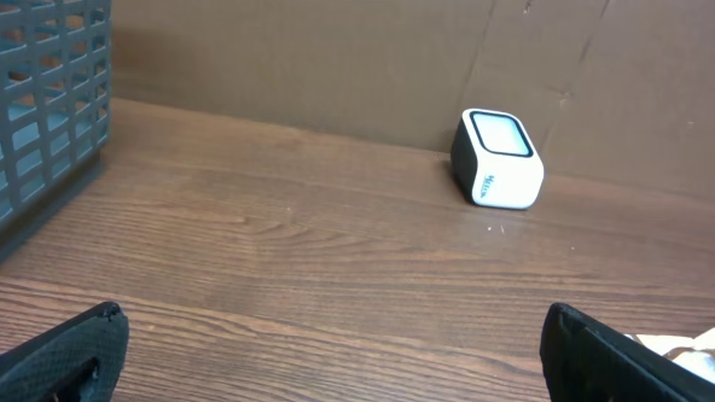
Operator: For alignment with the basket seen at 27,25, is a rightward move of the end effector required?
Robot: nope
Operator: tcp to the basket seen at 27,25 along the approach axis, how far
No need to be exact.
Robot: The basket seen at 27,25: 21 centimetres.
